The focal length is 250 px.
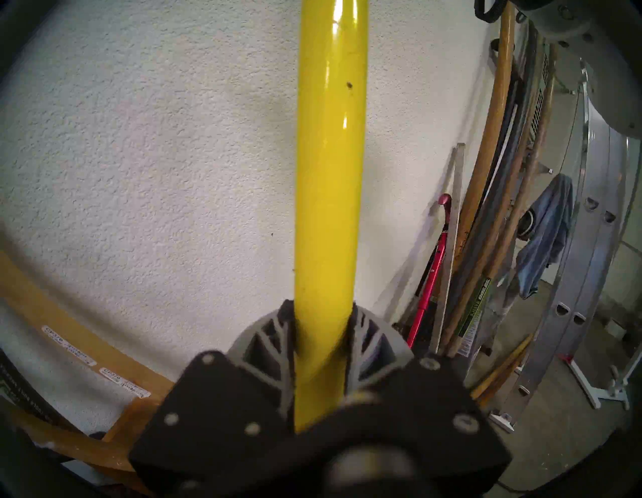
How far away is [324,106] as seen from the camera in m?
0.092

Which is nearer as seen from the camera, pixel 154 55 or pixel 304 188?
pixel 304 188

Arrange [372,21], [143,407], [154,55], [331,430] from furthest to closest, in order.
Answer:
1. [143,407]
2. [372,21]
3. [154,55]
4. [331,430]

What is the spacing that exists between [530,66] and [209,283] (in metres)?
0.995

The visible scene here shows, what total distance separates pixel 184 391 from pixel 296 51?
0.293m

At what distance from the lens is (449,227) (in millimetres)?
554

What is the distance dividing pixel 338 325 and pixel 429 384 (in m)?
0.052

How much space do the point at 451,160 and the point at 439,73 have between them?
222mm

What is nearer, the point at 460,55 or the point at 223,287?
the point at 223,287

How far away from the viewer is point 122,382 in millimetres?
170

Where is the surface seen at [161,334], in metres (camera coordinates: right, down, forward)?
(-0.190, 0.104, 0.271)

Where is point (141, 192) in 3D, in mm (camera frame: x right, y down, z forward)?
(-158, -49, 199)

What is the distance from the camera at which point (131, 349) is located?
252 millimetres

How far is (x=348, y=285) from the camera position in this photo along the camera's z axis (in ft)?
0.371

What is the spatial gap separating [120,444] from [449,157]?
0.794m

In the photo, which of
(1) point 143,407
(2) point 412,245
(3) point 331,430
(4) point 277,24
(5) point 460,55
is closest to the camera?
(3) point 331,430

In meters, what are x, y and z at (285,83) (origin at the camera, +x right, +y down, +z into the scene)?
(-0.035, -0.170, 0.237)

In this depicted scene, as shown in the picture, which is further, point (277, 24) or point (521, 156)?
point (521, 156)

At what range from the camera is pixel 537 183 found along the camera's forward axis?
81.49 inches

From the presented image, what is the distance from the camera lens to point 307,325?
0.114 m

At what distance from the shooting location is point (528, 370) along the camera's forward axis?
0.636 m

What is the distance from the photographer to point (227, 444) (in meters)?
0.049

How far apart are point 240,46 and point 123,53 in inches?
3.96
